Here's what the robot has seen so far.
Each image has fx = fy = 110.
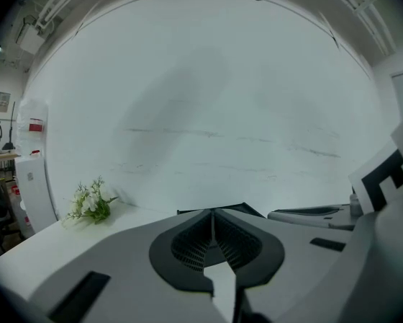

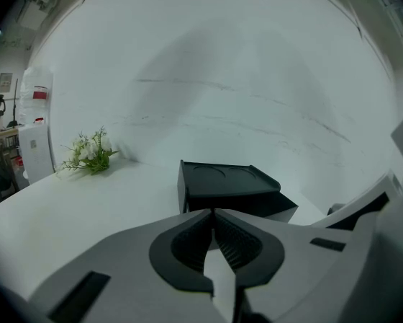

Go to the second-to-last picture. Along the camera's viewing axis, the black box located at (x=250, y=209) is thirty-one centimetres out.
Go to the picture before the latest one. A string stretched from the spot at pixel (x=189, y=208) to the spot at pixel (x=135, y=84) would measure fifty centimetres.
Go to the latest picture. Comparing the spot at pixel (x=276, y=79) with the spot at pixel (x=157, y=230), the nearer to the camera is the spot at pixel (x=157, y=230).
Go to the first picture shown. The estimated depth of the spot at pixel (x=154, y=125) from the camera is thirty-four centimetres.
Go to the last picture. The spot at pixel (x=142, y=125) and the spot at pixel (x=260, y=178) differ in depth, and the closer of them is the spot at pixel (x=260, y=178).
